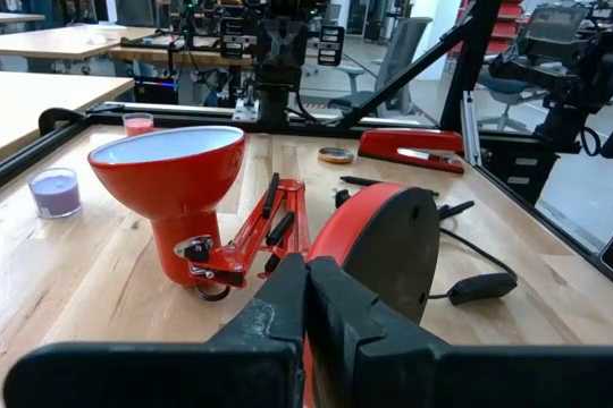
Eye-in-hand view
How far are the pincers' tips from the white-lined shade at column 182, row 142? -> about 8.2 in
